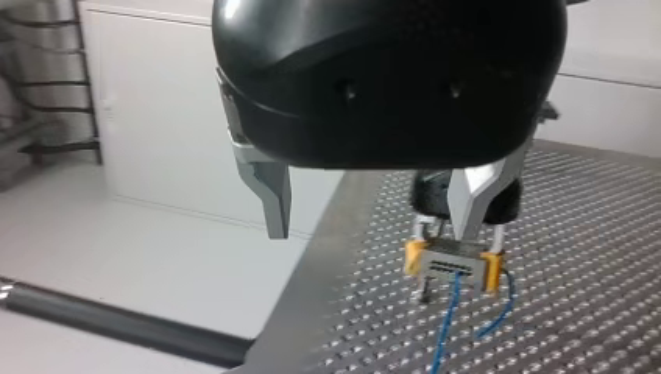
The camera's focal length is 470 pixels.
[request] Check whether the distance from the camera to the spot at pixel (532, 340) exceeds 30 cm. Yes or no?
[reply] yes
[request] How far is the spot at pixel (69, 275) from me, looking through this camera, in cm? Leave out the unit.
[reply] 148
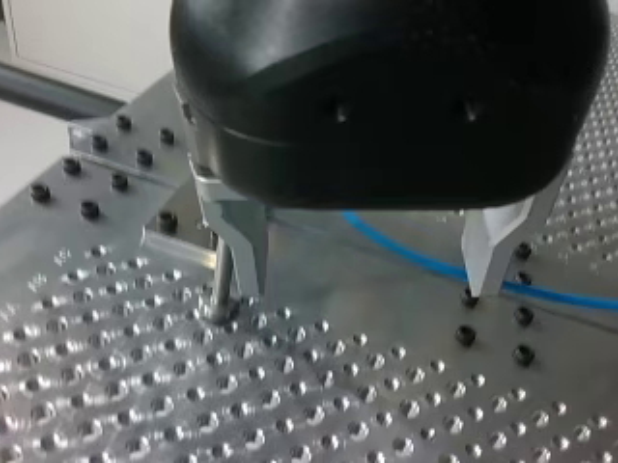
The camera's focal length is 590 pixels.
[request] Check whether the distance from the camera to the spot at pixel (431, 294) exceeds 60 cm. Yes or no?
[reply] no
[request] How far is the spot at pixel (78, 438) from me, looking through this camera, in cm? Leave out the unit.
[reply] 23
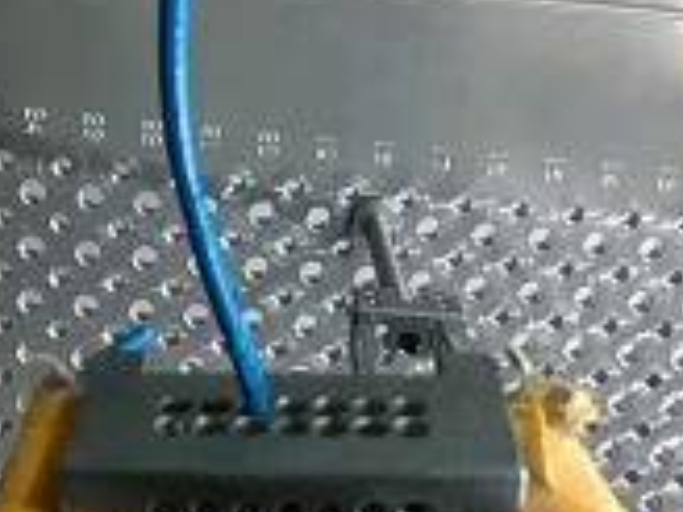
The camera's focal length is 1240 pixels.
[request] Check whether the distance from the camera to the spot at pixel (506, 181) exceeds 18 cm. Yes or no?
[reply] yes
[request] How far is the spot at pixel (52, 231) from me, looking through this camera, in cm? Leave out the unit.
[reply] 44
